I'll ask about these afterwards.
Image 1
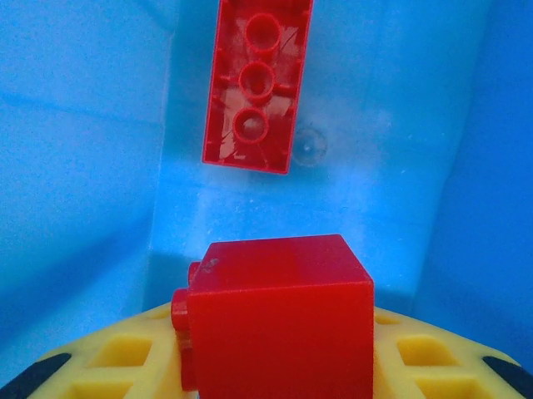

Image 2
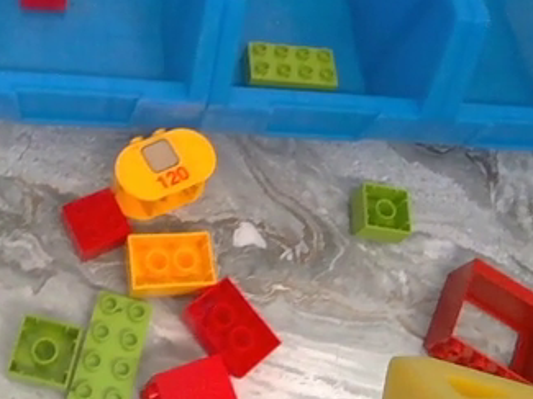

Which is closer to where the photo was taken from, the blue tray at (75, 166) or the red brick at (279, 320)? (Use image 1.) The red brick
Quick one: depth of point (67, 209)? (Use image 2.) Approximately 36.0cm
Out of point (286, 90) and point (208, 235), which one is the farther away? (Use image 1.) Point (208, 235)
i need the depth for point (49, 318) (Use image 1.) Approximately 8.2cm
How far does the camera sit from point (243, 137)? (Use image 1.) Approximately 11.7cm
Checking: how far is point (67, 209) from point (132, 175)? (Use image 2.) Approximately 4.2cm
